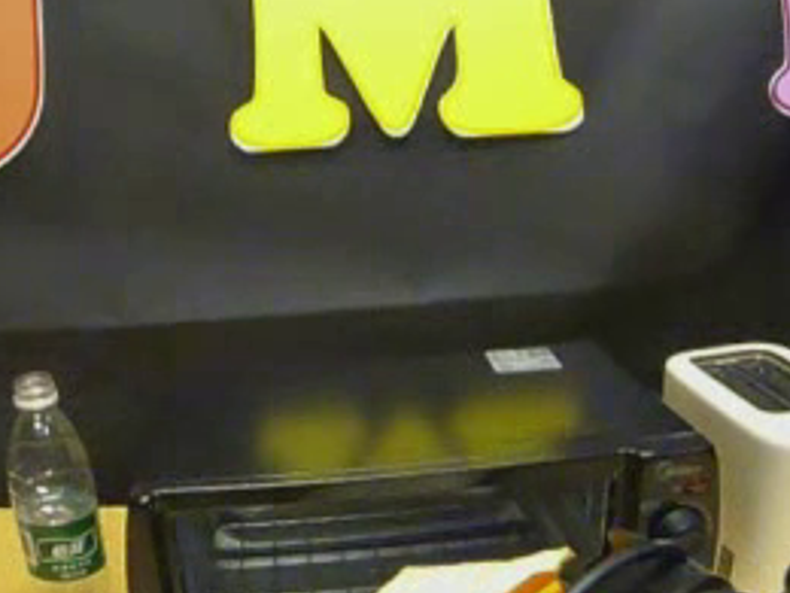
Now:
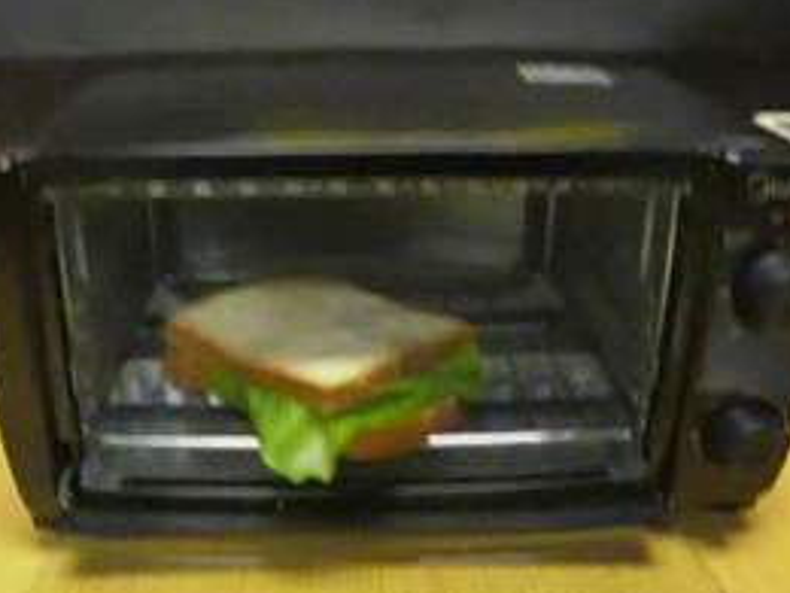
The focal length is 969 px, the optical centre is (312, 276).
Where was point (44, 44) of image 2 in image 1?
[86, 317]
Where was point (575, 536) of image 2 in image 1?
out of view
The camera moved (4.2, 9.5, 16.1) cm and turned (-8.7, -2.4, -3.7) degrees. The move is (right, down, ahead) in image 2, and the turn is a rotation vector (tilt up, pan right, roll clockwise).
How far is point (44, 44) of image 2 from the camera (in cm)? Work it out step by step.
Match in image 1: (86, 317)
Lens distortion: too large to triangulate
Depth by eye ≈ 70.7 cm
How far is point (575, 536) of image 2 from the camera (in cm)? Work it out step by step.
Match in image 1: out of view, so can't triangulate
Depth by eye ≈ 39.5 cm
